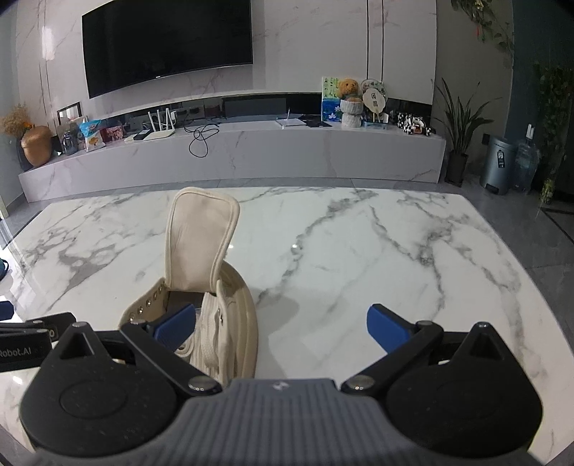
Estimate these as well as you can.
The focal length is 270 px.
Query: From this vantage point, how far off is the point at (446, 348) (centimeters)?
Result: 7.7 centimeters
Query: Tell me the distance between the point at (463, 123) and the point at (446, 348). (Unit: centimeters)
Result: 184.9 centimeters
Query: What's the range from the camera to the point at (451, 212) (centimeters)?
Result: 47.8 centimeters
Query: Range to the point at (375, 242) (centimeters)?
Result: 40.7 centimeters
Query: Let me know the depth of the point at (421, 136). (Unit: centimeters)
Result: 138.8 centimeters
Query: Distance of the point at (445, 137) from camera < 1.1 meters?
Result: no
